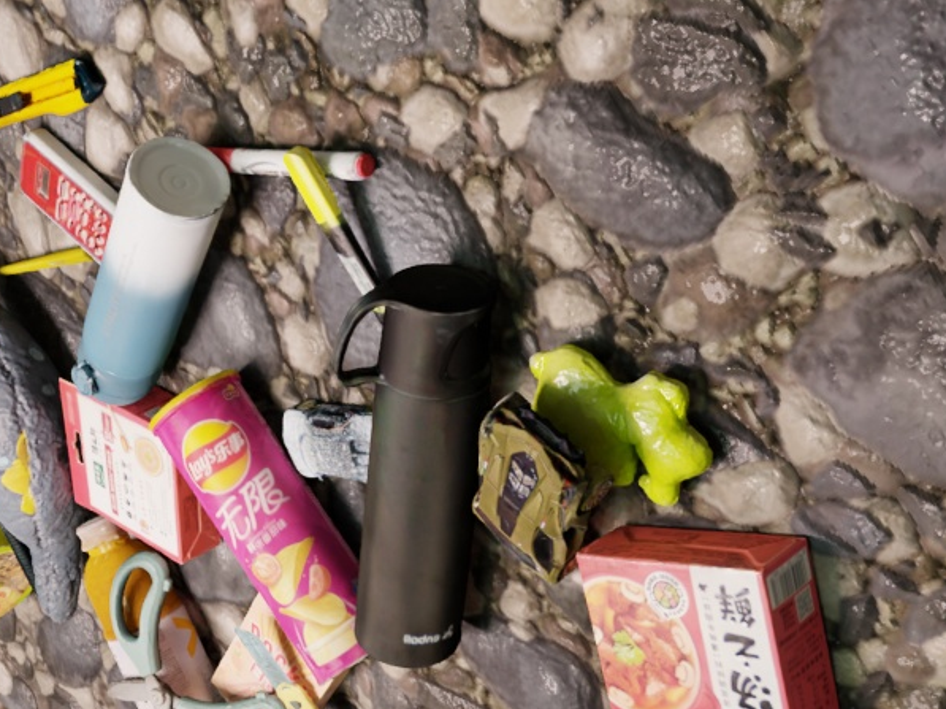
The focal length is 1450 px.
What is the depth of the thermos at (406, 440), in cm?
84.4
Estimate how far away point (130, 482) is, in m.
1.065
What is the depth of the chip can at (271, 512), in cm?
97.1
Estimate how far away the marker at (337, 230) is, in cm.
83.7
